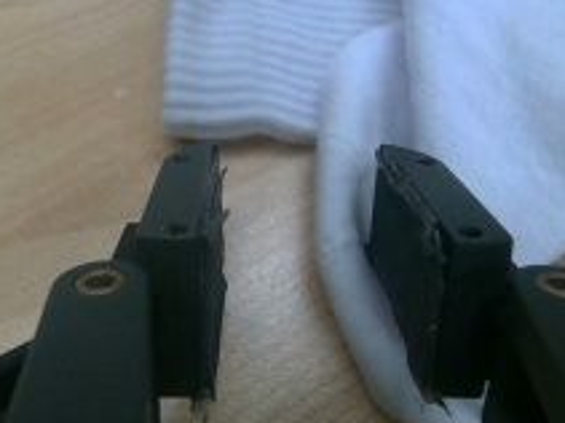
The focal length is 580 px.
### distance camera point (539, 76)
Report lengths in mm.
Roughly 117 millimetres

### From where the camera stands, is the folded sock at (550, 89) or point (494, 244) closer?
Point (494, 244)

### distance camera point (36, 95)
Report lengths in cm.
Roughly 12.5 centimetres

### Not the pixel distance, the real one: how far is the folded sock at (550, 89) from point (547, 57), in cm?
Roughly 1.2 centimetres

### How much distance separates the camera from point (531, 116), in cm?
Roughly 11.0 centimetres

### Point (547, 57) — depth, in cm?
Roughly 12.4 centimetres

